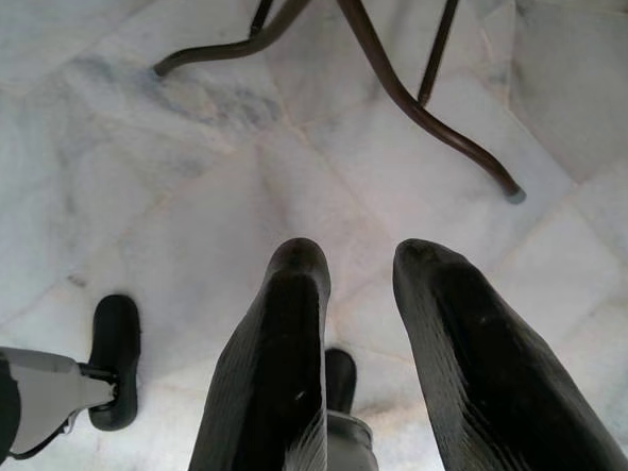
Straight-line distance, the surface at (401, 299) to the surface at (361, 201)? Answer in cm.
60.3 centimeters
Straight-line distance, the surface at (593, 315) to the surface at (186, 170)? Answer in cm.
68.4 centimeters
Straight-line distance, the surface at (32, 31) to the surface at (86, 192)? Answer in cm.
36.2 centimeters
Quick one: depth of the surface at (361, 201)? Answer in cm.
69.4 centimeters
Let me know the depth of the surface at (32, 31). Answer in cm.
80.1 centimeters
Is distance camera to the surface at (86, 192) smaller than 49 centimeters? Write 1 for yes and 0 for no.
0
